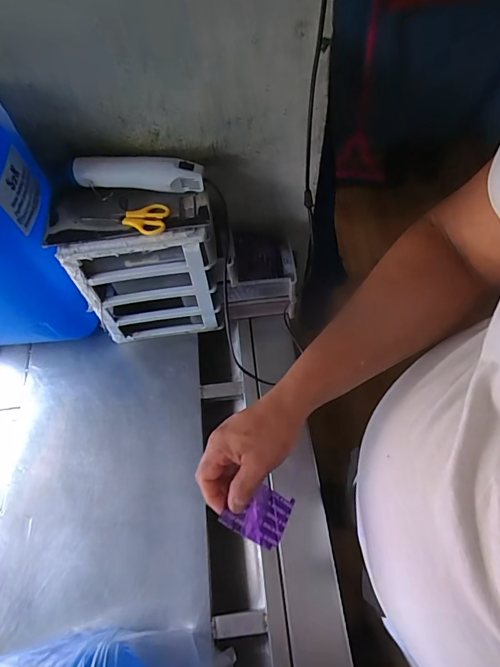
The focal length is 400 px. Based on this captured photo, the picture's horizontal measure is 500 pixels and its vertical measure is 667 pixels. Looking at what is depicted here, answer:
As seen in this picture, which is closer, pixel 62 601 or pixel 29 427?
pixel 62 601

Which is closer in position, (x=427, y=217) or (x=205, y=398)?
(x=427, y=217)

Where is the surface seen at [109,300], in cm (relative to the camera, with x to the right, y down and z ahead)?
(-23.4, -5.5, 66.0)

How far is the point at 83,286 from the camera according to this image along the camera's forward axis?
61.2cm

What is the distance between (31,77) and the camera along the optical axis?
489mm

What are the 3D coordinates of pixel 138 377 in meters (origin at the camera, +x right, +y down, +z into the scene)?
(-0.206, 0.082, 0.734)

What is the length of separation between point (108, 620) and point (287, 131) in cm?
76.0

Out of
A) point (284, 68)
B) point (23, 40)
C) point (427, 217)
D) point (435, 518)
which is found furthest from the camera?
point (284, 68)

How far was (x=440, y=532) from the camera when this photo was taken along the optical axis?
25.2cm

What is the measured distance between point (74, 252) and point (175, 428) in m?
0.33

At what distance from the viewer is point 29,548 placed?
613mm

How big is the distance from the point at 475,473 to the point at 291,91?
0.54m

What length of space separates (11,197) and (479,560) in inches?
24.16

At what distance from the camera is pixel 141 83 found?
505 mm

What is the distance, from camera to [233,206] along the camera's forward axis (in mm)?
728

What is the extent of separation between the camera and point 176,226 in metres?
0.56

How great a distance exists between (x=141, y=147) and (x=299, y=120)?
242 millimetres

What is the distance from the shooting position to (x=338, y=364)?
35.9cm

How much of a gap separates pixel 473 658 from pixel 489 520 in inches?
3.40

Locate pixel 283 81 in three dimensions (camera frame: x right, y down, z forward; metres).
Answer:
(0.045, -0.344, 0.542)

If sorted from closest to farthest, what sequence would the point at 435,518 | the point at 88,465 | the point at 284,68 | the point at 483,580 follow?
the point at 483,580
the point at 435,518
the point at 284,68
the point at 88,465

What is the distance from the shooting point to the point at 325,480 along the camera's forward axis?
3.647 feet
